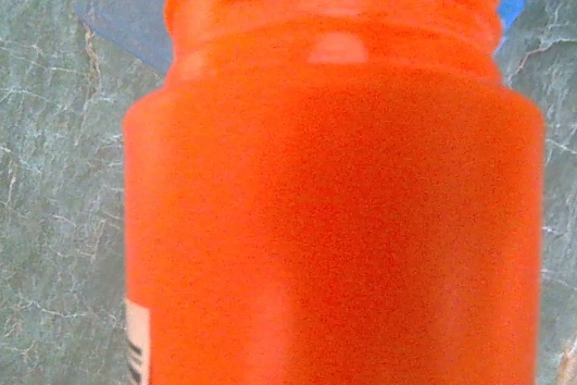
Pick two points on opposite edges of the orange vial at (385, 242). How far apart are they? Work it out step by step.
True size ≈ 5.4 cm
Edge pixels: (125, 242), (540, 242)
Size in the image = 540 − 125 = 415 px
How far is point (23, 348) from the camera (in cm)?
14.2
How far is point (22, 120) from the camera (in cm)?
13.3
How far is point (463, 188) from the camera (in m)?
0.05
